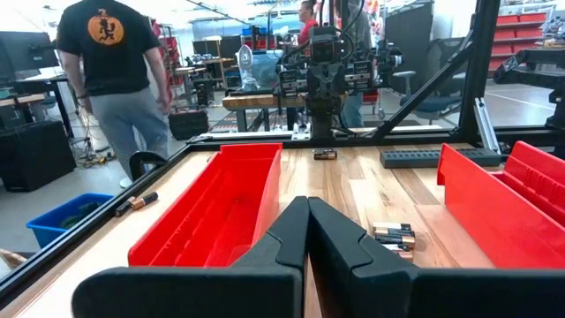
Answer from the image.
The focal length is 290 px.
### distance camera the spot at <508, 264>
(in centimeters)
About 28.9 cm

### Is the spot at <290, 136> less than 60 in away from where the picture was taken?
Yes

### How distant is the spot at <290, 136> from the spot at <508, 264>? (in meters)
About 0.587 m

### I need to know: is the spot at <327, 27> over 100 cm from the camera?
No

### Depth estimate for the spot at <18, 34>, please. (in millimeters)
About 3262 mm

